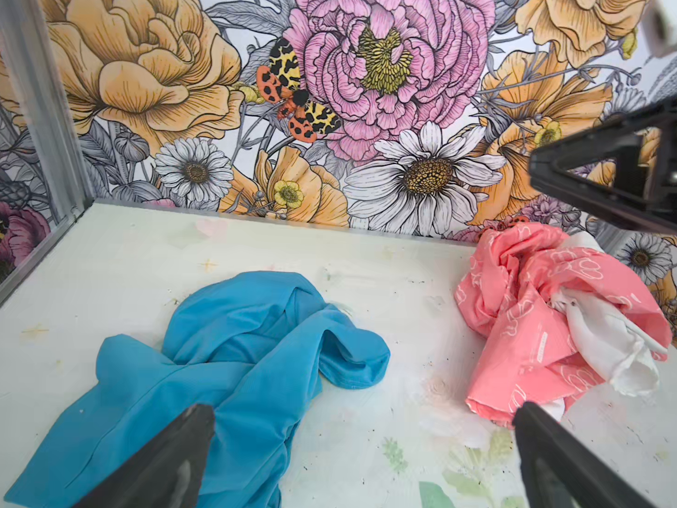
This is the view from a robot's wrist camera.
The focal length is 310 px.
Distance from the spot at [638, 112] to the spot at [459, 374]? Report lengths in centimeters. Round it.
~38 cm
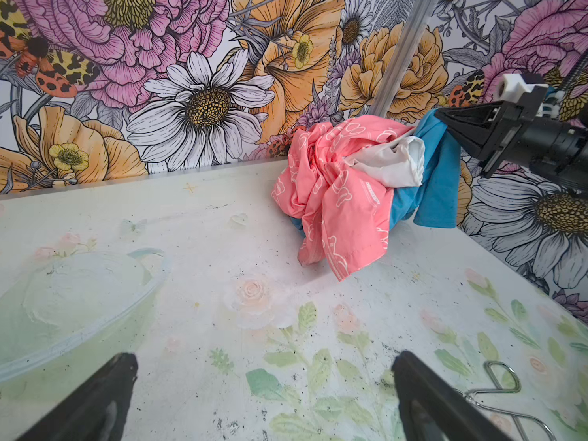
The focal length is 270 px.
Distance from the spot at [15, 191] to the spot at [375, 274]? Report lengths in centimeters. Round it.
~69 cm
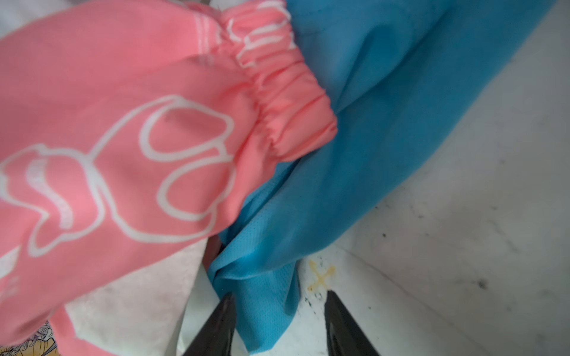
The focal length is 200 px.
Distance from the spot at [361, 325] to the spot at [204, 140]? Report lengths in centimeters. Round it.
~11 cm
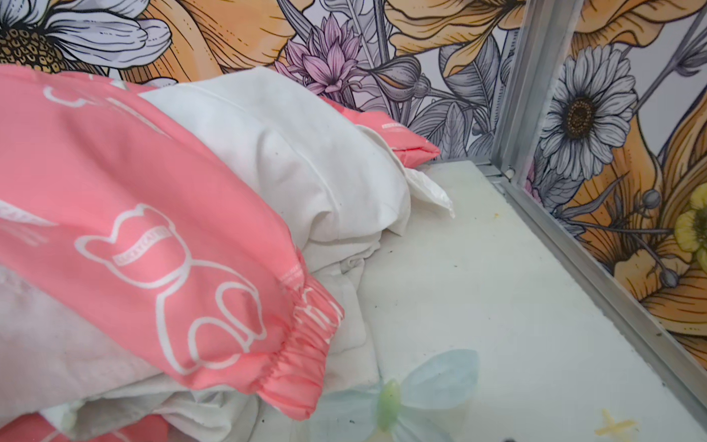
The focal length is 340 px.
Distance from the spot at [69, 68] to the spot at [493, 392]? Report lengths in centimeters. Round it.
~50 cm
